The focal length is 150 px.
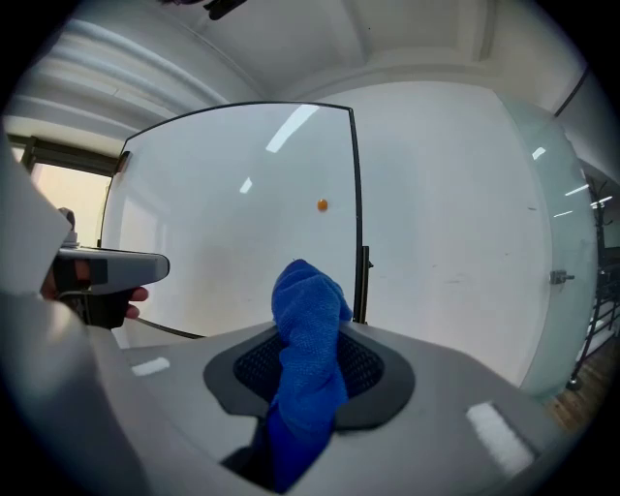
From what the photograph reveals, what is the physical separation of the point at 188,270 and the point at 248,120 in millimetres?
596

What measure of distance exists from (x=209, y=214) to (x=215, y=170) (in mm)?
162

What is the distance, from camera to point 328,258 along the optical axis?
0.444 m

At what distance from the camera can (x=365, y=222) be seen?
0.516 m

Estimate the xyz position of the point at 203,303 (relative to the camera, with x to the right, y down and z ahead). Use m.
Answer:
(-0.354, 0.189, 0.404)

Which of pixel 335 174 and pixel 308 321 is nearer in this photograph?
pixel 308 321

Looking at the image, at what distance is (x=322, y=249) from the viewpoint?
1.454ft

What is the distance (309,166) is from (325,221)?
19.7cm

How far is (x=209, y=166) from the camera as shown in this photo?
42.1cm

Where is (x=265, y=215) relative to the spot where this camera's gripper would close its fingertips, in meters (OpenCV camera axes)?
(-0.131, -0.149, 0.327)

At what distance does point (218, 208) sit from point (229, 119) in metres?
0.389

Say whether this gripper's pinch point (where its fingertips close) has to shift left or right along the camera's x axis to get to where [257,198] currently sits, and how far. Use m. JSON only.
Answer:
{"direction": "left", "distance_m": 0.162}

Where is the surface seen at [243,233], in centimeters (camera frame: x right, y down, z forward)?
(-20.6, -3.9, 42.5)

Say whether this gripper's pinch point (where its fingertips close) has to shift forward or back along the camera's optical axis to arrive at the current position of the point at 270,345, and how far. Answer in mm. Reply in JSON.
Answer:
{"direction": "back", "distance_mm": 33}

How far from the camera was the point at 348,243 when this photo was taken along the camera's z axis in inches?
17.75

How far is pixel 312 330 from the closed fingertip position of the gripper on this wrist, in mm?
31

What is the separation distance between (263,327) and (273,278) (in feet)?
1.147

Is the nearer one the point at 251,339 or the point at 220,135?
the point at 251,339

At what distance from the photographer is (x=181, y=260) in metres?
0.400

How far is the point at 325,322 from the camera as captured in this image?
8.1 cm

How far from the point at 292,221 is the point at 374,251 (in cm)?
31.8

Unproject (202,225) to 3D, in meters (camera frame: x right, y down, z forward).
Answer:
(-0.352, -0.070, 0.413)

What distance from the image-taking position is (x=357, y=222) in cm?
45.6

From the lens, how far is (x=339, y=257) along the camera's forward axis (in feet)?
1.465
